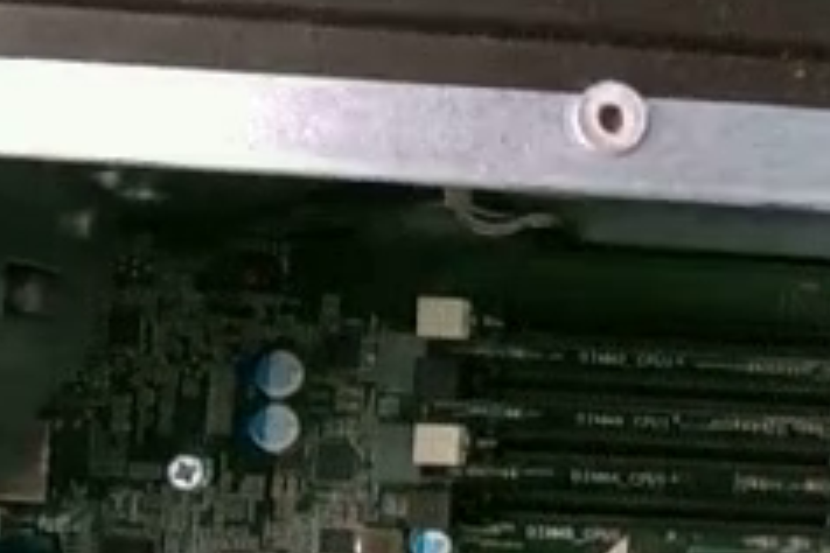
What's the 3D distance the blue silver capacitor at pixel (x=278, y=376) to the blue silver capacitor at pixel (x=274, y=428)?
Approx. 0.009 metres
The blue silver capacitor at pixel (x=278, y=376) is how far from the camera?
Approx. 0.228 metres
